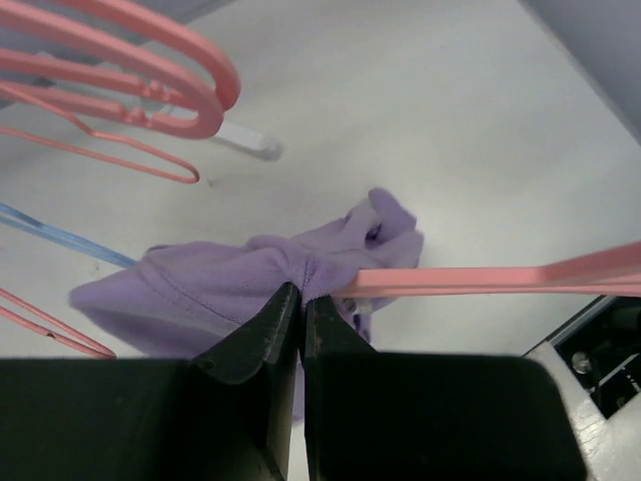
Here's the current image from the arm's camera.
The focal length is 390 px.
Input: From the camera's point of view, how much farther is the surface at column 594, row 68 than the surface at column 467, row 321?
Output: roughly 121 mm
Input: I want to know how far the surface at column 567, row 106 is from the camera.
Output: roughly 639 mm
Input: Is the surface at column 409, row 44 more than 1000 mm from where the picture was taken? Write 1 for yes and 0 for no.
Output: 0
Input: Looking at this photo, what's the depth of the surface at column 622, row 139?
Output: roughly 633 mm
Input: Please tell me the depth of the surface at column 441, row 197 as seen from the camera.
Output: roughly 584 mm
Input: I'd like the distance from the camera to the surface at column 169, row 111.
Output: roughly 558 mm
